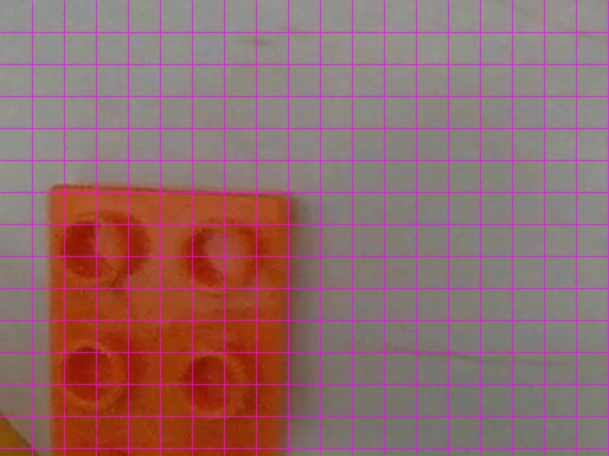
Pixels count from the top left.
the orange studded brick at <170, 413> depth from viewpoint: 10.6 cm
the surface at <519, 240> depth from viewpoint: 10.9 cm
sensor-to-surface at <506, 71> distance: 10.7 cm
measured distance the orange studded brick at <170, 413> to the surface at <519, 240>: 5.2 cm
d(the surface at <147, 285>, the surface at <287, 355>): 2.2 cm
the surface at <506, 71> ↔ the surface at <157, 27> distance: 4.7 cm
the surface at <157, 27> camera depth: 11.4 cm
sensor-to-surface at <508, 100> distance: 10.8 cm
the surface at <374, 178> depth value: 11.1 cm
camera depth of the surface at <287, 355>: 11.1 cm
